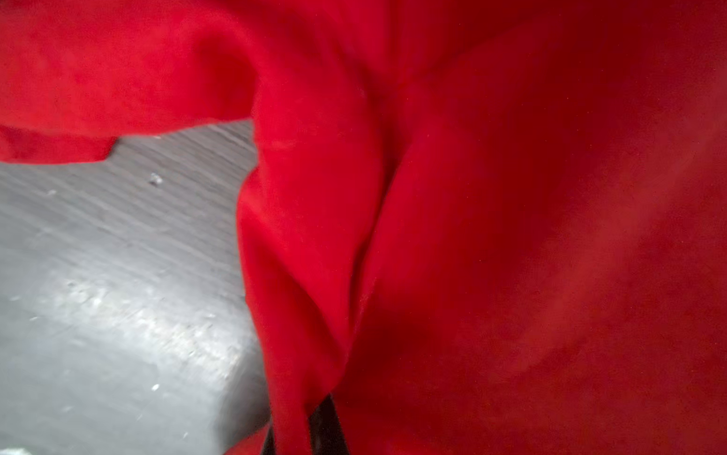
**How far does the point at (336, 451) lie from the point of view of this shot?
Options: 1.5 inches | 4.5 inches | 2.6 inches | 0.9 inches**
2.6 inches

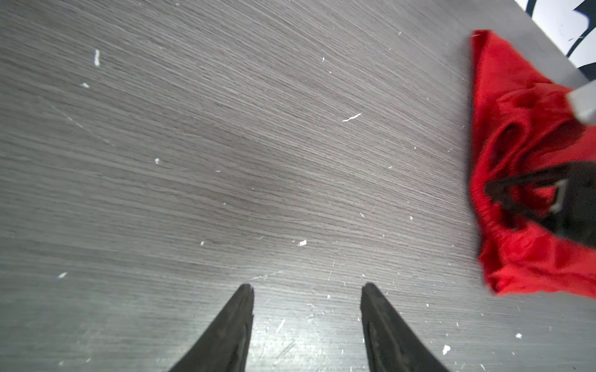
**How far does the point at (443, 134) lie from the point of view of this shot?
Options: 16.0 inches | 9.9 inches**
9.9 inches

